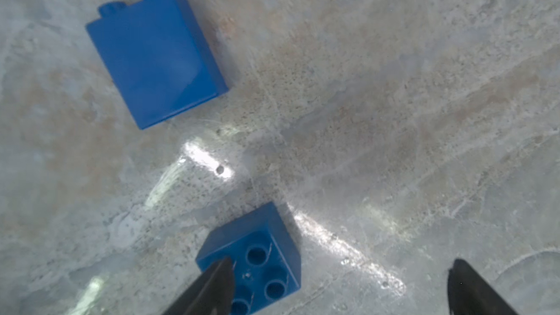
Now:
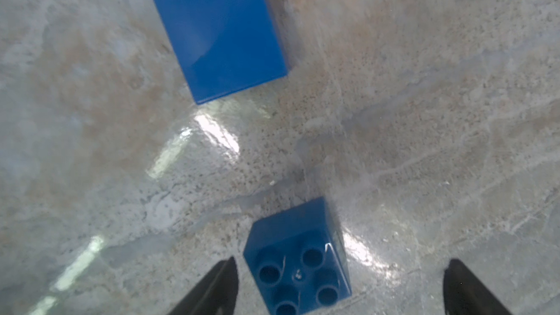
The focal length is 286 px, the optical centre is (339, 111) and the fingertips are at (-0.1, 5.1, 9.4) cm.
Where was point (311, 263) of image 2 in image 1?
[256, 261]
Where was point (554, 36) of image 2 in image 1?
[461, 37]
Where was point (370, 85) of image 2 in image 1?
[302, 96]
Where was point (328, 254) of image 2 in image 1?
[272, 252]
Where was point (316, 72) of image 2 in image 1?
[252, 90]
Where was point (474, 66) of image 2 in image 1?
[394, 70]
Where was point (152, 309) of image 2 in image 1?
out of view
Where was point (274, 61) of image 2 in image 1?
[205, 86]
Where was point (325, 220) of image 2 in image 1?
[274, 223]
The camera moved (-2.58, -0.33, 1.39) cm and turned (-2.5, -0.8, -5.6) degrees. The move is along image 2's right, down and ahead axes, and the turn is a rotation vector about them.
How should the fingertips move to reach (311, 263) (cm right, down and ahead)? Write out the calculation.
Same point in image 1: (256, 261)
Lens distortion: small
With the camera's turn undone = (256, 261) rotated by (2.5, 0.8, 5.6) degrees = (249, 237)
Parallax in x = 249 - 311 = -62 px
Pixels from centre = 249 - 339 = -90 px
Depth = (focal length × move right - pixels from centre × move ahead) / parallax = (286 × (-2.58) - (-90) × 1.39) / (-62) = (-737.88 - (-125.1)) / (-62) = -612.78 / (-62) = 9.9 cm
Right of the camera ≈ -1.0 cm
Down from the camera ≈ 4.9 cm
From the fingertips = (right, down, depth) - fingertips = (-1.0, 4.9, 9.9) - (-0.1, 5.1, 9.4) = (-0.9, -0.2, 0.5) cm
Between the fingers? maybe
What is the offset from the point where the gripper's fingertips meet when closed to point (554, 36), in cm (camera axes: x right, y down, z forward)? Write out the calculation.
Same point in image 1: (461, 37)
Lens distortion: small
With the camera's turn undone = (461, 37) rotated by (2.5, 0.8, 5.6) degrees = (475, 36)
Parallax in x = 475 - 554 = -79 px
Pixels from centre = 475 - 339 = 136 px
Depth = (focal length × move right - pixels from centre × move ahead) / parallax = (286 × (-2.58) - 136 × 1.39) / (-79) = (-737.88 - 189.04) / (-79) = -926.92 / (-79) = 11.7 cm
Right of the camera ≈ 8.8 cm
Down from the camera ≈ -2.9 cm
From the fingertips = (right, down, depth) - fingertips = (8.8, -2.9, 11.7) - (-0.1, 5.1, 9.4) = (8.9, -8.0, 2.3) cm
Between the fingers? no
